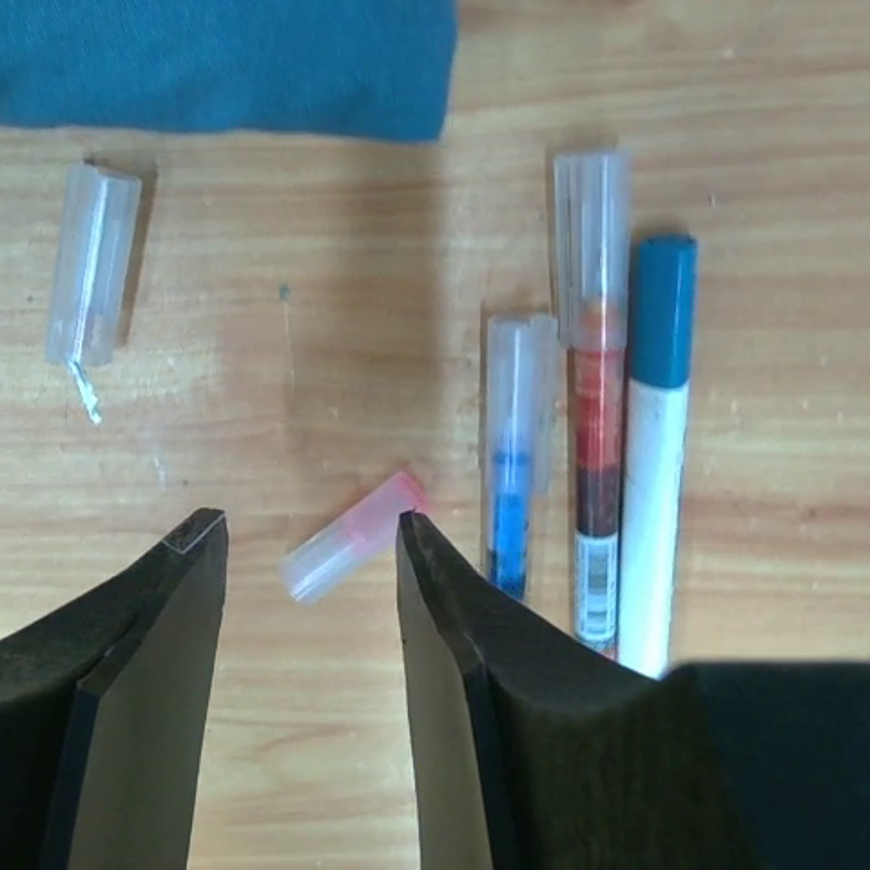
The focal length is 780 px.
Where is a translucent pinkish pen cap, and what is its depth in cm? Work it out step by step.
Pixel: (357, 535)
Edge pixels: (288, 589), (421, 488)
Apparent span = sqrt((421 - 288)^2 + (589 - 488)^2) = 167 px
Actual span ≈ 4.3 cm
Distance from the camera = focal length * actual span / apparent span = 780 * 4.3 / 167 = 20.1 cm
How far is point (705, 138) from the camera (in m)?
0.155
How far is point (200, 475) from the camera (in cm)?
18.7
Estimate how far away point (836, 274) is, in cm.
16.6
